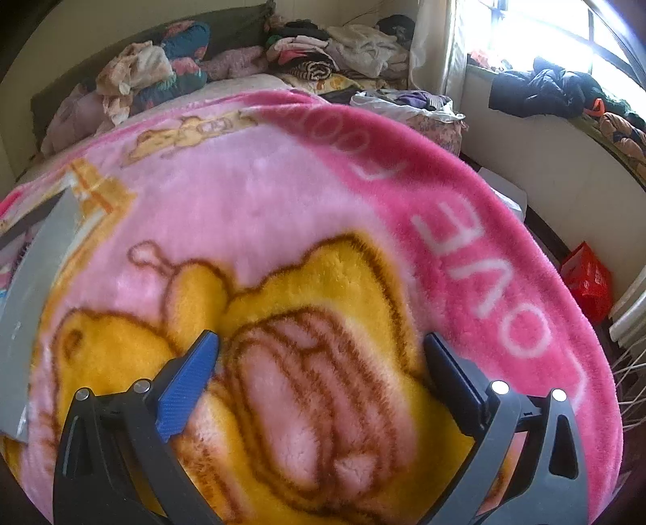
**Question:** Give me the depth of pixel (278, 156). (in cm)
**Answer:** 20.3 centimetres

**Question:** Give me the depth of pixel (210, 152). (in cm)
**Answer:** 21.9 centimetres

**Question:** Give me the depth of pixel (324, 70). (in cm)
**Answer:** 103.6 centimetres

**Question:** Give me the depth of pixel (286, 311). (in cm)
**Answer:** 10.4 centimetres

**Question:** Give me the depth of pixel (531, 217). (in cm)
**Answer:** 92.9 centimetres

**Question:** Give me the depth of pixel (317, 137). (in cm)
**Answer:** 22.2 centimetres

